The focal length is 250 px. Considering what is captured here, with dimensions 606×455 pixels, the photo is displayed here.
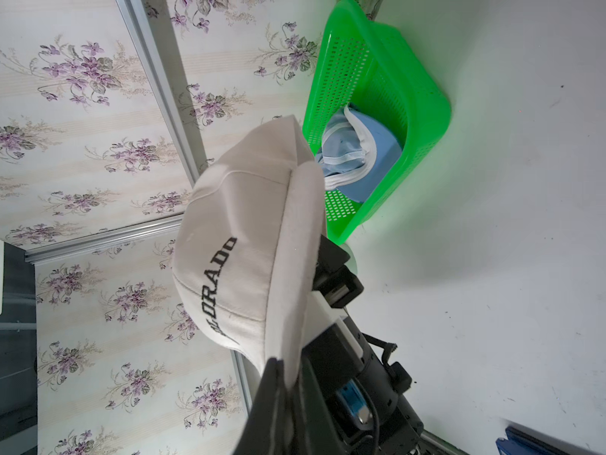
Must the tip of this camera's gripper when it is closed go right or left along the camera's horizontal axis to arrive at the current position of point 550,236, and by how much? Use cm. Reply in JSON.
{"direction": "right", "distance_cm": 26.9}

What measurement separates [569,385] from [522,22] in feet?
1.209

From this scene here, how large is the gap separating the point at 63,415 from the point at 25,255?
46.4 cm

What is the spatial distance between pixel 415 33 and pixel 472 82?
0.118 metres

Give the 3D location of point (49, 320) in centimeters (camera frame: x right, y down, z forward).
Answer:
(-77.0, 26.3, 71.1)

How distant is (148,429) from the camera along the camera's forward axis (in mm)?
694

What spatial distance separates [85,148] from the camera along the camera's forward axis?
1.683 feet

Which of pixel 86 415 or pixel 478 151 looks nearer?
pixel 478 151

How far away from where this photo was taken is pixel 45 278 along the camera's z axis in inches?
29.20

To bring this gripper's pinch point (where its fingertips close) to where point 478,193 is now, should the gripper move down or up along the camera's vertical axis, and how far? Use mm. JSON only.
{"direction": "up", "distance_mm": 92}

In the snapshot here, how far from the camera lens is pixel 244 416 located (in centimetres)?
76.3

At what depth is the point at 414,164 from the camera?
0.407 meters

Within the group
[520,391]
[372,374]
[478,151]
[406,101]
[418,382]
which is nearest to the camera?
[372,374]

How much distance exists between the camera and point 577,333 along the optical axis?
29.4 cm

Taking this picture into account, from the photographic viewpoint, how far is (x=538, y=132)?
0.281m

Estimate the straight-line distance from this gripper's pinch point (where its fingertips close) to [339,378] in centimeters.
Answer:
5.8

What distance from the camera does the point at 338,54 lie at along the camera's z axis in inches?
17.55

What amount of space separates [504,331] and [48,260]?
1163mm

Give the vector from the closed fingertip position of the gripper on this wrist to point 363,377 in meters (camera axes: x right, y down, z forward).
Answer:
(0.059, 0.072, 0.133)

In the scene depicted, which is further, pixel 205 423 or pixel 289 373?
pixel 205 423

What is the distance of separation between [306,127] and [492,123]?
358mm

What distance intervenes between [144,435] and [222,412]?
0.711 ft

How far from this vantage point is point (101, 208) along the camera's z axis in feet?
2.301

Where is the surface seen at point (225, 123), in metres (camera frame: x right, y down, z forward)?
(-0.190, -0.235, 0.601)

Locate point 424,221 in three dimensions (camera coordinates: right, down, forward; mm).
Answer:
(205, -10, 456)

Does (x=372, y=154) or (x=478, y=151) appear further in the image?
(x=372, y=154)

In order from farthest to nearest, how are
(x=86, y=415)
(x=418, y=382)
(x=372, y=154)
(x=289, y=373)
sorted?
(x=86, y=415) > (x=418, y=382) > (x=372, y=154) > (x=289, y=373)
